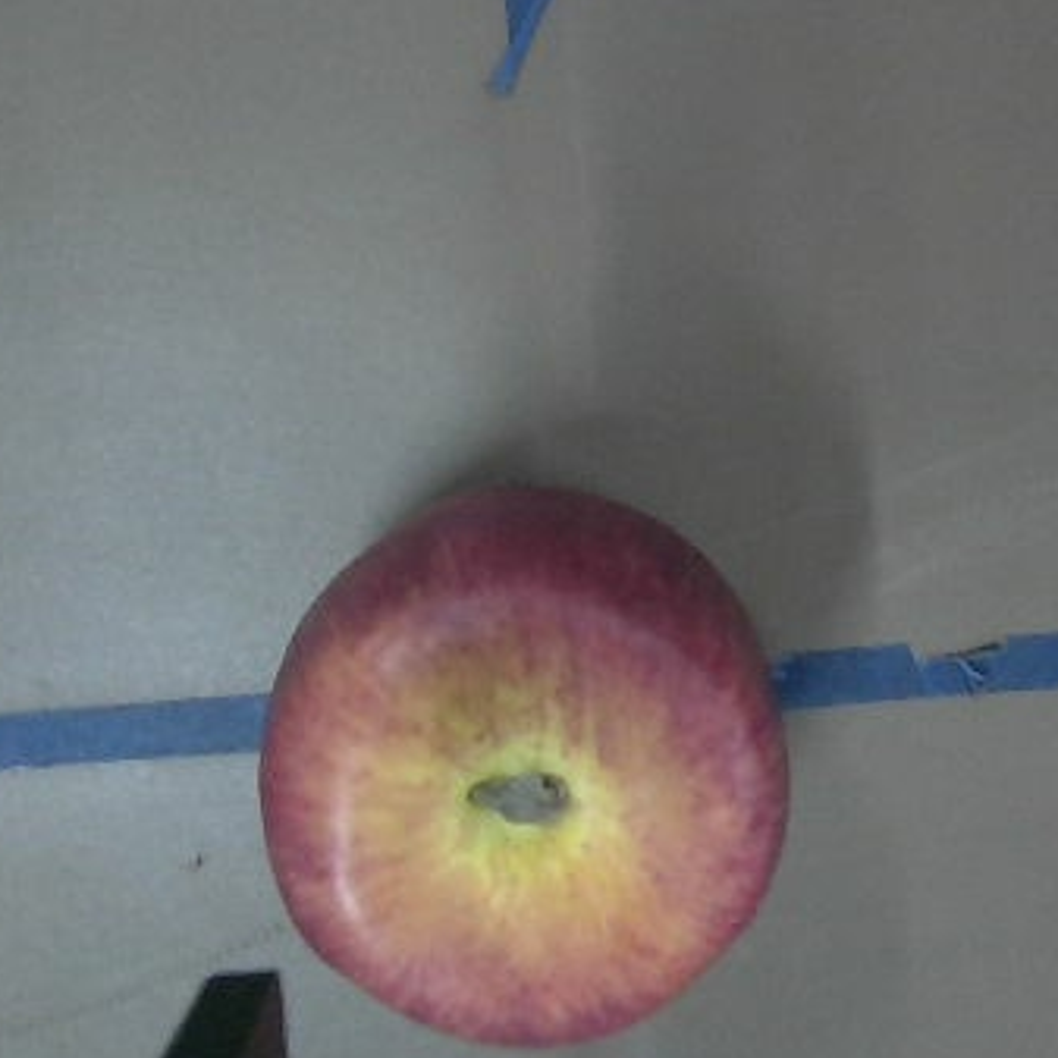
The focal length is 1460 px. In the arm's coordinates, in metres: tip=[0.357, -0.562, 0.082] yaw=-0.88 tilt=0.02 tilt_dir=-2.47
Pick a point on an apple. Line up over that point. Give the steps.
Apple: at (529, 767)
Spot straight below the gripper: (706, 901)
Gap right in the picture ≈ -0.022 m
Gap up in the picture ≈ 0.018 m
Picture right, in the arm's axes = (cos(yaw), sin(yaw)) = (cos(-0.88), sin(-0.88)) = (0.637, -0.771)
Picture up, in the arm's axes = (-sin(yaw), cos(yaw)) = (0.771, 0.637)
Move = gap right × picture right + gap up × picture up = -0.022 × (0.637, -0.771) + 0.018 × (0.771, 0.637) = (0.000, 0.028) m
Goal = tip + move = (0.357, -0.562) + (0.000, 0.028) = (0.357, -0.534) m
Length of the move = √(0.000² + 0.028²) = 0.028 m
Already lined up (within 0.02 m)? 0.028 ≥ 0.02, so no
